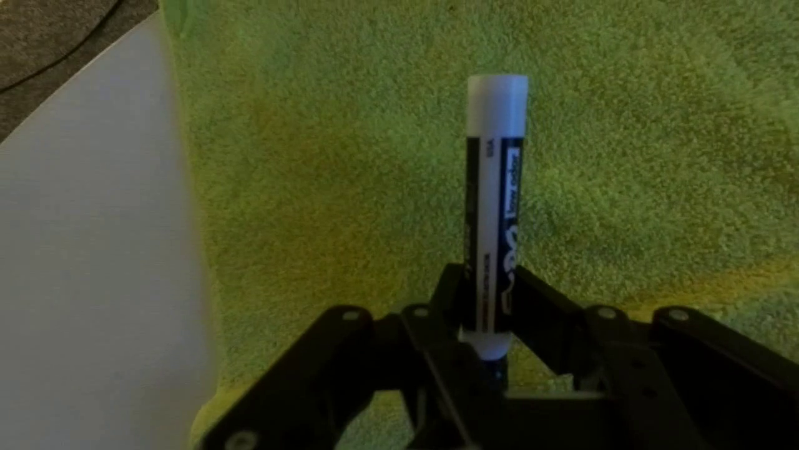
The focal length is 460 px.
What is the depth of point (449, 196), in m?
0.196
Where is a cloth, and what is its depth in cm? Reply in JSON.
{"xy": [323, 82], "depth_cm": 20.6}
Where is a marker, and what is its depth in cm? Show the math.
Location: (497, 91)
Edge pixels: (465, 218), (517, 220)
Apparent size = √((517 − 465)² + (220 − 218)²) = 52 px
True size ≈ 1.6 cm
Depth = focal length × true size / apparent size = 460 × 1.6 / 52 = 14.2 cm
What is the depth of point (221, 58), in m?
0.217
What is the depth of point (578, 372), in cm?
11.9
